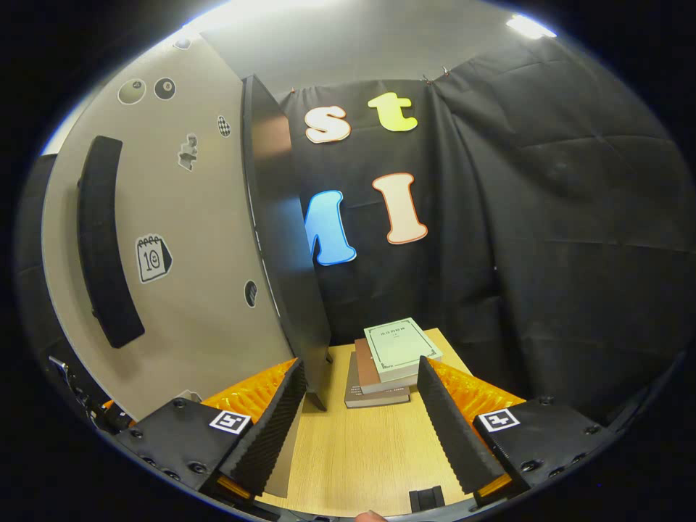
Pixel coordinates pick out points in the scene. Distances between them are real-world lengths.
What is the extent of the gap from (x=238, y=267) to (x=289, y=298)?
5.88 inches

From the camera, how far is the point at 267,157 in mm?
414

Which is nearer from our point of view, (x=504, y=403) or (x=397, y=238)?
(x=504, y=403)

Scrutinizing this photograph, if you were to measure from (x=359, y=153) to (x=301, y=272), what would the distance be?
56.2cm

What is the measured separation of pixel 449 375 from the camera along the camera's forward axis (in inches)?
4.12

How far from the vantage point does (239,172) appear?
32.2 centimetres

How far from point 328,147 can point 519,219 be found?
0.73m

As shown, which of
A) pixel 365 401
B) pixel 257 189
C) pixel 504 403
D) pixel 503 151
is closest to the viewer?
pixel 504 403

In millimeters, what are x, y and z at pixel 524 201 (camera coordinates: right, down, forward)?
(524, -207, 517)

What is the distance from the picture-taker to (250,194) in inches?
13.62

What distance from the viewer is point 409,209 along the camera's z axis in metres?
0.77

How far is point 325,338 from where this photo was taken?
1.999 ft

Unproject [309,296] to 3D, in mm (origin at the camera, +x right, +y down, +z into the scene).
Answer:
(-95, 97, 550)

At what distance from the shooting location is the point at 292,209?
0.56 m

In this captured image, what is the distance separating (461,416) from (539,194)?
2.304 feet

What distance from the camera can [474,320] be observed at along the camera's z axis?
28.76 inches

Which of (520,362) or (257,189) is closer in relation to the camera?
(257,189)

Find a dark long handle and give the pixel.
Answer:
[105,239]
